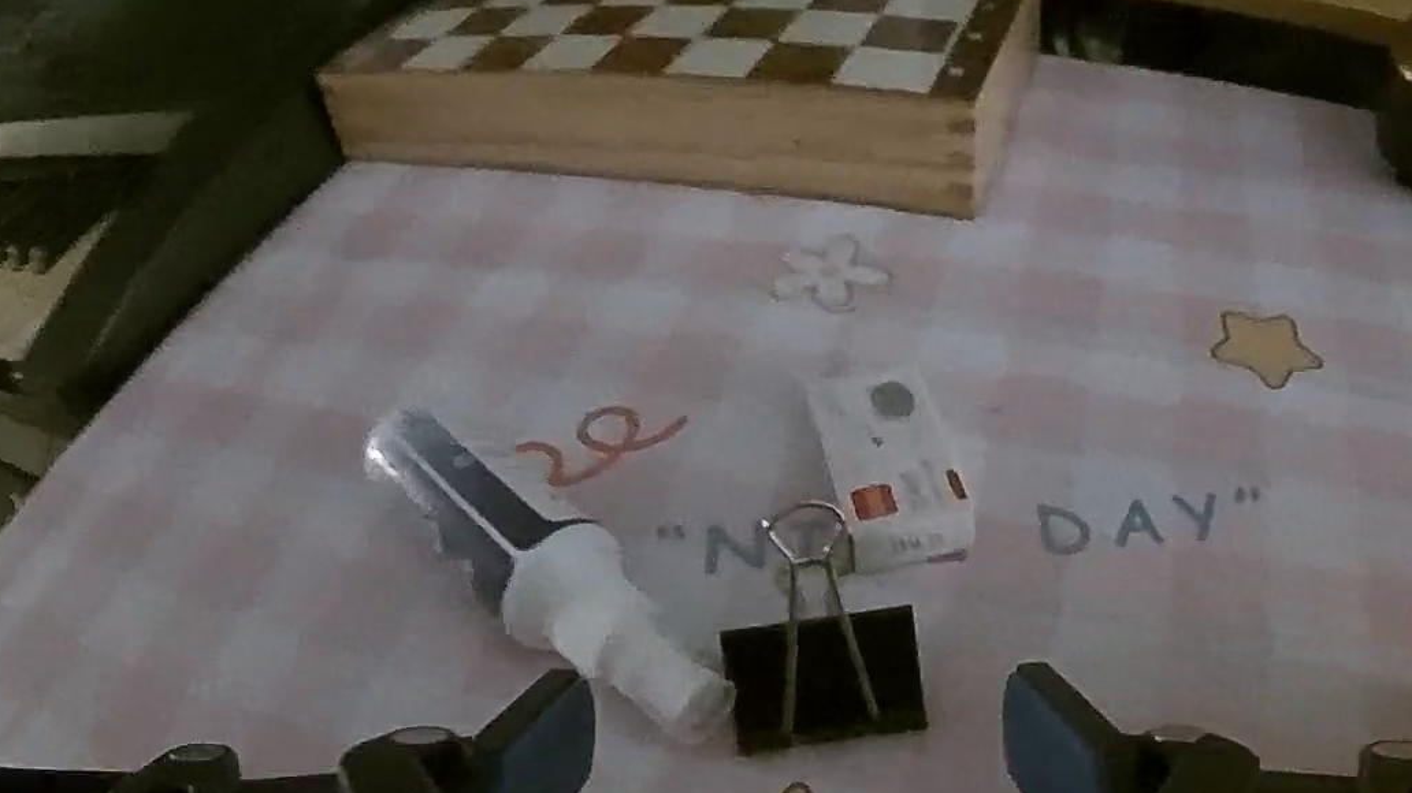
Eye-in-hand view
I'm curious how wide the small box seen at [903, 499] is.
3.0 cm

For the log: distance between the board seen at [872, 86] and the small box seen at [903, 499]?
15.4 cm

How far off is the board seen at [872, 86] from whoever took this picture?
32.1 cm

